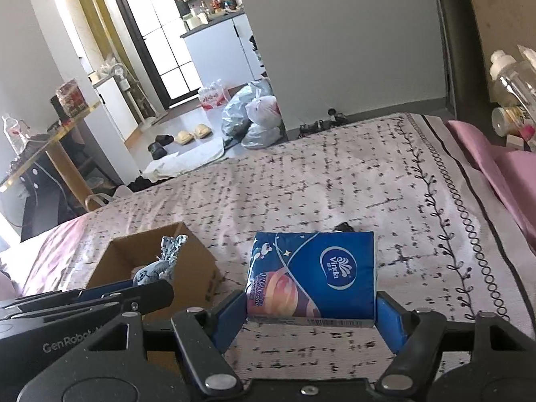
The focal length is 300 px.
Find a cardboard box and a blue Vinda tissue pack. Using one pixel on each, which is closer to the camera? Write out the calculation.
Cardboard box: at (197, 277), depth: about 33.3 cm
Blue Vinda tissue pack: at (309, 278), depth: about 13.9 cm
Compare the depths: 13.9 < 33.3
Closer: blue Vinda tissue pack
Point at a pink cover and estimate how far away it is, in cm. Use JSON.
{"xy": [530, 184], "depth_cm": 34.5}
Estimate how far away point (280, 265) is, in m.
0.146
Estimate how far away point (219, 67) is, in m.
2.340
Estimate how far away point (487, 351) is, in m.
0.062
